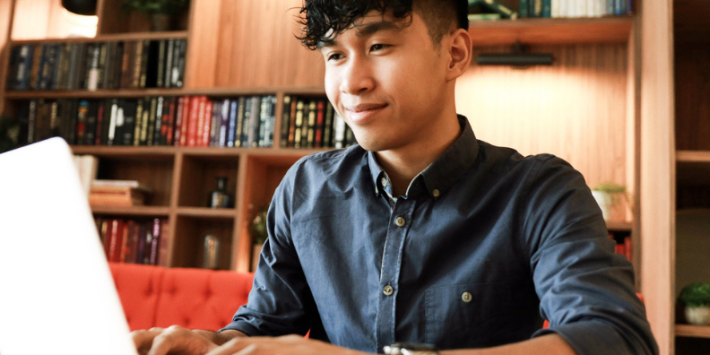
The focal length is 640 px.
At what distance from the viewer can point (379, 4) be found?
106cm

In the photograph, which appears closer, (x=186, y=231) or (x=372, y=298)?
(x=372, y=298)

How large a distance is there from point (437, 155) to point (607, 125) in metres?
2.04

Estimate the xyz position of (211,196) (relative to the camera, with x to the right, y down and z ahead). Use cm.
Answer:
(-70, 9, 311)

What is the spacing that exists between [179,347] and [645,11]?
7.95ft

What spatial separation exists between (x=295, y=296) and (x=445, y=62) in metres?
0.51

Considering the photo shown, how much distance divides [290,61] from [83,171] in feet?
3.88

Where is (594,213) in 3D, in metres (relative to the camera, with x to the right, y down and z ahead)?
(0.34, 0.05, 0.91)

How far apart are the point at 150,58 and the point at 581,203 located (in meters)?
2.75

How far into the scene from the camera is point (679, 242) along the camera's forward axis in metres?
2.51

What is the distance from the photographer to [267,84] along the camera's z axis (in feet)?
11.0

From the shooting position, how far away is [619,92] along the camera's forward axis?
2931 millimetres

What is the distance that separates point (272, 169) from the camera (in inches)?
129

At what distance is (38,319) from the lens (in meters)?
0.57

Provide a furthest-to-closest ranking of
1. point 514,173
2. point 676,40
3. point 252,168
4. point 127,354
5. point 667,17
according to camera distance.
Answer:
point 252,168 → point 676,40 → point 667,17 → point 514,173 → point 127,354

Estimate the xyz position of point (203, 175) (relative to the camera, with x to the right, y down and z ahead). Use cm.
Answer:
(-79, -1, 332)

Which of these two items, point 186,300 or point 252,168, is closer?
point 186,300

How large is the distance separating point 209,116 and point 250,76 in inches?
15.6

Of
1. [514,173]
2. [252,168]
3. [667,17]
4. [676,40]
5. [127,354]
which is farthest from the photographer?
[252,168]

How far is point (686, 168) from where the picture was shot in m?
2.22

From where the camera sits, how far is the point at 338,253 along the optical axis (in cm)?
113

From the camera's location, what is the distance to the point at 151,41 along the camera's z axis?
10.6ft
